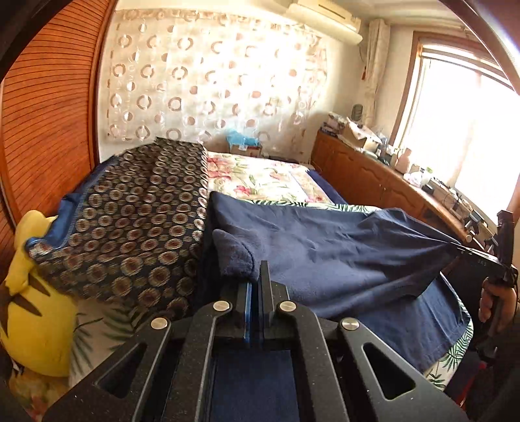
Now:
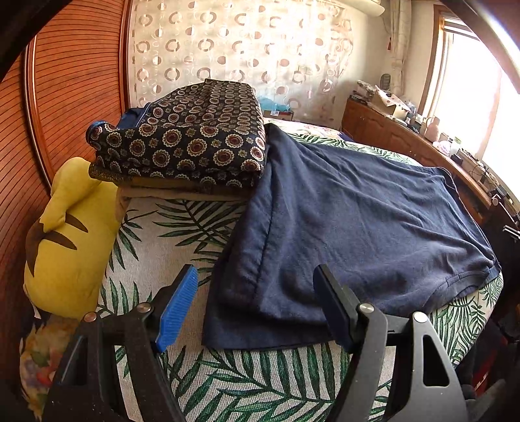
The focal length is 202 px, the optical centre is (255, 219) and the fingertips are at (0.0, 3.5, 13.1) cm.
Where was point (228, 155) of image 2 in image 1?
[153, 296]
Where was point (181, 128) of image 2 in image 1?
[105, 262]
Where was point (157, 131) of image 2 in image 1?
[83, 264]
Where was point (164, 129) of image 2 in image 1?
[89, 263]
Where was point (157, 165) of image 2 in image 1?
[90, 295]
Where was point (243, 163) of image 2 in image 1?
[169, 304]
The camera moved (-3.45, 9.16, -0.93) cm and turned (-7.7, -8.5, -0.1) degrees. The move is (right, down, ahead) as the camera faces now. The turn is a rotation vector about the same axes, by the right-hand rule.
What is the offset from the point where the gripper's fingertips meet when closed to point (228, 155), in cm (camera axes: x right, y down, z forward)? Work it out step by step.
Same point in image 1: (153, 296)
Lens distortion: too large to triangulate
Depth ≈ 15.7 cm
Right of the camera ≈ -2.1 cm
Down from the camera ≈ -5.2 cm
From the fingertips = (right, down, depth) - fingertips = (-2.1, -5.2, 15.7) - (0.0, 3.5, 13.1) = (-2.1, -8.7, 2.6) cm
If I closed now, would that point be between the fingertips? no
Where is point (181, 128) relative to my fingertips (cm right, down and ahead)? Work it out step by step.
Same point in image 1: (105, 262)
Lens distortion: too large to triangulate
Depth ≈ 14.8 cm
Right of the camera ≈ -6.1 cm
Down from the camera ≈ -7.6 cm
From the fingertips = (right, down, depth) - fingertips = (-6.1, -7.6, 14.8) - (0.0, 3.5, 13.1) = (-6.1, -11.1, 1.7) cm
If I closed now, would that point be between the fingertips? no
